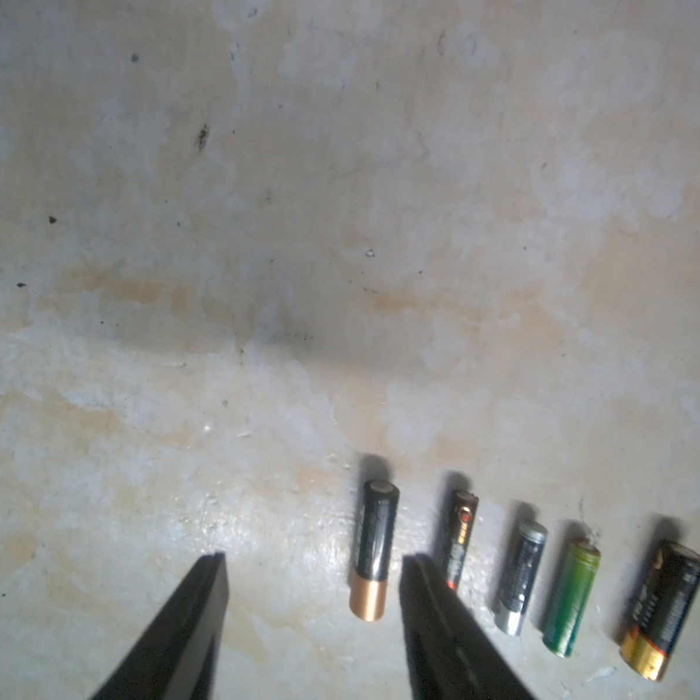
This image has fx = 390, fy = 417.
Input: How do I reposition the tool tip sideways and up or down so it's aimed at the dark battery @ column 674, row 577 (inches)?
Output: Right by 5.2 inches, then down by 2.0 inches.
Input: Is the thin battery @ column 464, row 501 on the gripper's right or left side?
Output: Right.
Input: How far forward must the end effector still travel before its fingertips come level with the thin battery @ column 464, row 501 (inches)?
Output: 1.8 inches.
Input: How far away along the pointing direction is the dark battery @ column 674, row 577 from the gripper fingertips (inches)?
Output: 1.3 inches.
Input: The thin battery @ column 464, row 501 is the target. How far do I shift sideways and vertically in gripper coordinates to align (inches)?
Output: Right by 2.1 inches, then down by 1.1 inches.
